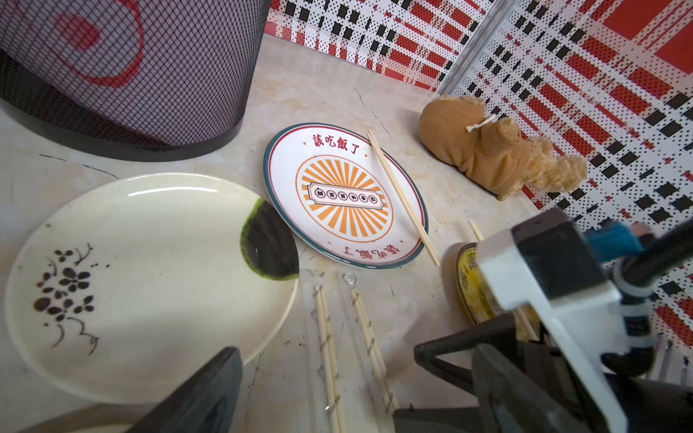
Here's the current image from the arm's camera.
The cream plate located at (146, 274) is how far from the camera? Estimated at 6.8 inches.
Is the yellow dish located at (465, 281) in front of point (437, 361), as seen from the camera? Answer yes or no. No.
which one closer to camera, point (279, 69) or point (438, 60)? Point (279, 69) is in front.
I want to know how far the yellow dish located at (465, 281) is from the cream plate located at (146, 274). Roughly 12.1 inches in a straight line.
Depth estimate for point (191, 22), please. Around 6.7 inches.
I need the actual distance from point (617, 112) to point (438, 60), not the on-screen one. That's roughly 16.7 inches.
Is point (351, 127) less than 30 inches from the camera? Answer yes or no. Yes.
